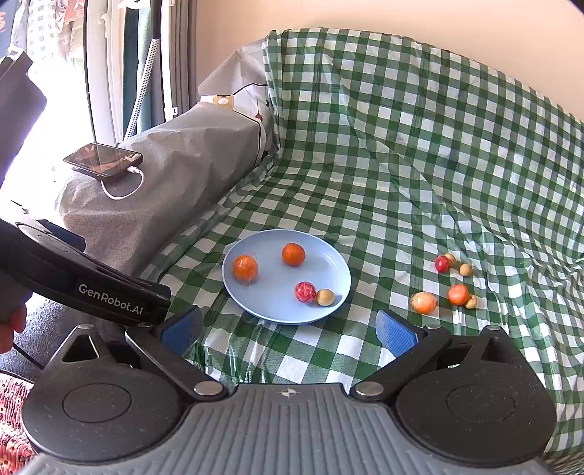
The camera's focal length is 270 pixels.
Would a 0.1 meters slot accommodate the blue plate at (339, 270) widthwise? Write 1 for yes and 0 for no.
0
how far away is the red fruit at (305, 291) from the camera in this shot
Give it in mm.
380 millimeters
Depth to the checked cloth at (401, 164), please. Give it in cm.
63.0 centimeters
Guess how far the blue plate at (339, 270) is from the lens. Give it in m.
0.436 meters
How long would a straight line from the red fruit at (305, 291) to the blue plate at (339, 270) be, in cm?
8.4 centimeters
